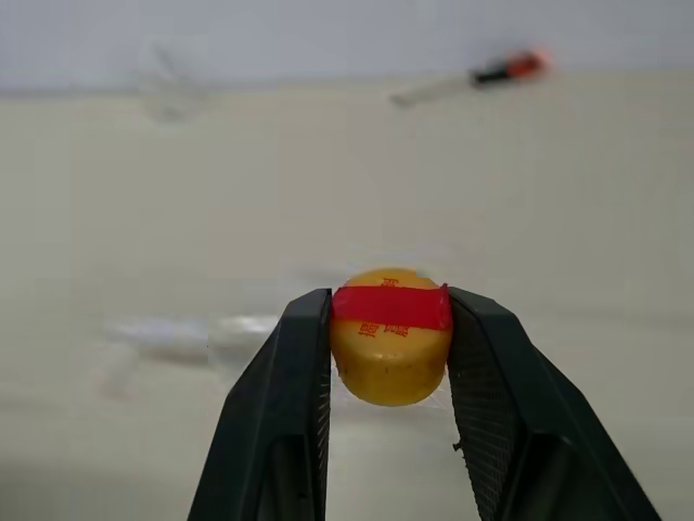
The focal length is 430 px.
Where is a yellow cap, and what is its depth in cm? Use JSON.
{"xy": [390, 348], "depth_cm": 8.2}
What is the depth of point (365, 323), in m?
0.086
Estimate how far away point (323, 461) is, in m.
0.070
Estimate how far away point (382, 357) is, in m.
0.082
